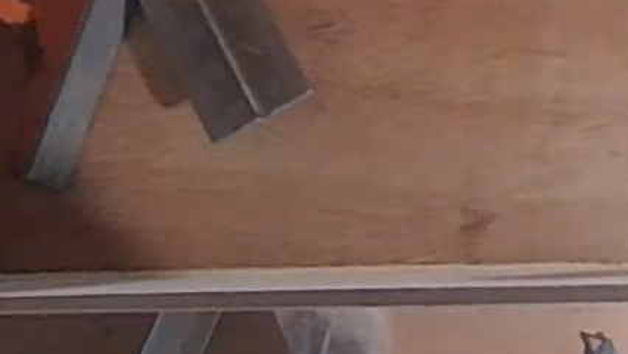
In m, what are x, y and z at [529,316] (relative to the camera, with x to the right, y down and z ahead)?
(0.205, 0.133, 0.843)

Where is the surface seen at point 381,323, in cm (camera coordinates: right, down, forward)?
(6.6, 14.2, 87.7)

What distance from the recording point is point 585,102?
195 mm

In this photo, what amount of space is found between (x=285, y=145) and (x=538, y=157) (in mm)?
57

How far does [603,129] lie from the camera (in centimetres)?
19.3

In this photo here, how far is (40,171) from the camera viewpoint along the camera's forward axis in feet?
0.652

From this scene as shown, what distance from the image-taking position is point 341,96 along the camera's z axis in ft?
0.675

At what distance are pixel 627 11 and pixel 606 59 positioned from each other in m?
0.013

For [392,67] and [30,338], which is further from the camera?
[30,338]

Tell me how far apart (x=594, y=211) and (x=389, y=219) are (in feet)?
0.148

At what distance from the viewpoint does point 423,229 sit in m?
0.197

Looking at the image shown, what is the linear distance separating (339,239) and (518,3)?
0.067m

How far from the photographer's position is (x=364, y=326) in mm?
877

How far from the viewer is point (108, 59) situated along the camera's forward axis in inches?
8.36

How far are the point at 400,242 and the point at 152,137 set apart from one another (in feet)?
0.201

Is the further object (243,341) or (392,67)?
(243,341)

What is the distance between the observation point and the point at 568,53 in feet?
0.649

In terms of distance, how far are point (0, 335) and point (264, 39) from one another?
0.844 metres

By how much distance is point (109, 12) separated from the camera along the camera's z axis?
0.684 feet

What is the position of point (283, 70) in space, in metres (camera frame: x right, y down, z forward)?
(-0.006, -0.023, 0.199)

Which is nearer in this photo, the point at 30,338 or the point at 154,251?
the point at 154,251
